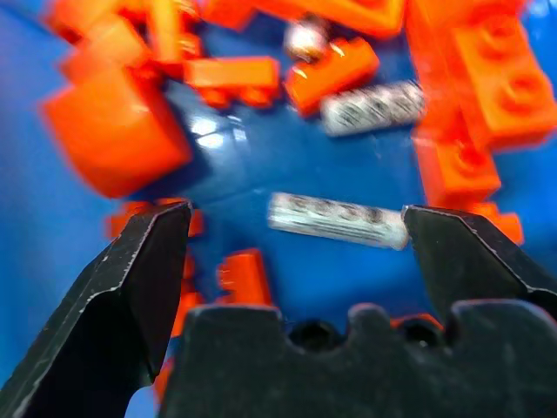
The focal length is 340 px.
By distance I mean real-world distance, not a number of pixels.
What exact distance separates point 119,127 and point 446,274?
0.099 m

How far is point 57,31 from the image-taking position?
0.401 feet

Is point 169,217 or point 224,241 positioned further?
point 224,241

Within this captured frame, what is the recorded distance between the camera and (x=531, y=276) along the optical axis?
61 millimetres

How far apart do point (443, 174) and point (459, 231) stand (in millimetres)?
36

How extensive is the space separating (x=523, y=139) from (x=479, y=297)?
0.145 ft

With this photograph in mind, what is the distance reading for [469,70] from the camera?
0.088 metres

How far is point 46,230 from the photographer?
0.432 feet

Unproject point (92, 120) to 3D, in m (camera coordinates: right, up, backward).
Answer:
(-0.055, 0.027, -0.103)

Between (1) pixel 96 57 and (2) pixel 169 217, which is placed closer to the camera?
(2) pixel 169 217

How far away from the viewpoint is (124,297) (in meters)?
0.060

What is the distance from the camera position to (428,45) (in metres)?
0.108

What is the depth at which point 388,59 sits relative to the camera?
12.9 cm

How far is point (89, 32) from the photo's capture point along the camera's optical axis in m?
0.116

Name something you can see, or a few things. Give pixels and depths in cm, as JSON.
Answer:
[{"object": "batteries", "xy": [338, 219], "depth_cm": 11.9}]

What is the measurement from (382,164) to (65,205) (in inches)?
4.81

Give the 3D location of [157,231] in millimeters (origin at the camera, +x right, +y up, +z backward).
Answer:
(-26, -5, -76)
